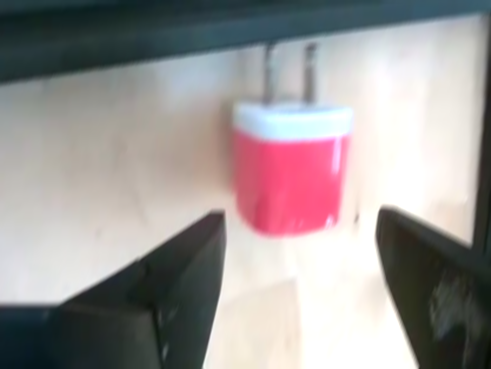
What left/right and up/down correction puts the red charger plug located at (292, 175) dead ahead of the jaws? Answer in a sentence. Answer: The move is 0.2 inches to the left and 0.7 inches up.
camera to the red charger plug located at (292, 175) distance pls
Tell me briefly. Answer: Roughly 3.9 inches from the viewpoint.
